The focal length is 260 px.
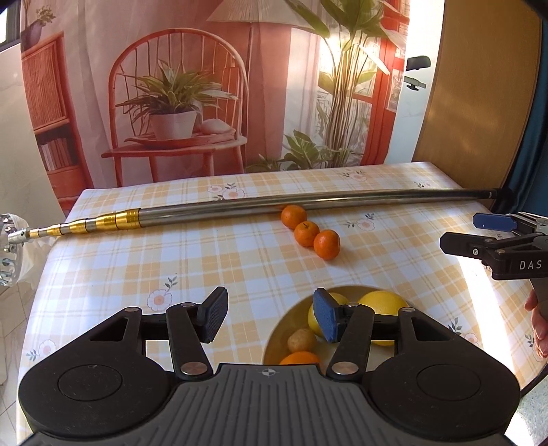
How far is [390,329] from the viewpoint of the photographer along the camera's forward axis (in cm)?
8.5

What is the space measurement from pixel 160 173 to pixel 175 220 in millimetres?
485

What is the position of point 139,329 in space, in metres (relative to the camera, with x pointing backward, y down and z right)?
(-0.076, 0.034, -0.045)

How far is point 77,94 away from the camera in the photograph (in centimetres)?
51.9

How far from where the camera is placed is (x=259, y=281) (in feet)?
0.989

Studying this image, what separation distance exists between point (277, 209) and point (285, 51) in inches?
19.56

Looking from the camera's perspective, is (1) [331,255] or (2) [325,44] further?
(2) [325,44]

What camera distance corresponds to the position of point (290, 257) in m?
0.333

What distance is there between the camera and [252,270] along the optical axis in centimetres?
31.3

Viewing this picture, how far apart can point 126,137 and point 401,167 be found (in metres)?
0.796

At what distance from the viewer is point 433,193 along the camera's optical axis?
0.445m

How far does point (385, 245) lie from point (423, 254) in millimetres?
68

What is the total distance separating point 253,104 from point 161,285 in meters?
0.589

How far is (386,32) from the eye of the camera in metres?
0.535

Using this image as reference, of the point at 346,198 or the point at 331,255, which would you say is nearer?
the point at 331,255

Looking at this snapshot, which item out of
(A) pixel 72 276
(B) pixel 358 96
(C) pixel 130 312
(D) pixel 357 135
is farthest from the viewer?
(D) pixel 357 135

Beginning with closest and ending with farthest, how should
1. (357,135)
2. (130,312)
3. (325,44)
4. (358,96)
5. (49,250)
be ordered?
1. (130,312)
2. (49,250)
3. (325,44)
4. (358,96)
5. (357,135)

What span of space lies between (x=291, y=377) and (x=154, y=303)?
25.4cm

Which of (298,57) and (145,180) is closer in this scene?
(298,57)

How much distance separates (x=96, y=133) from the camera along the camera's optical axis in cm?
62.1

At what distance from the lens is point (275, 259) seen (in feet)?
1.078

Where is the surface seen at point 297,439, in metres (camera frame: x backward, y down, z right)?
(-0.037, 0.040, 0.006)

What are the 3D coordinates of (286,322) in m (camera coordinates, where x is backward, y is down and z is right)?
(-0.233, 0.087, 0.017)
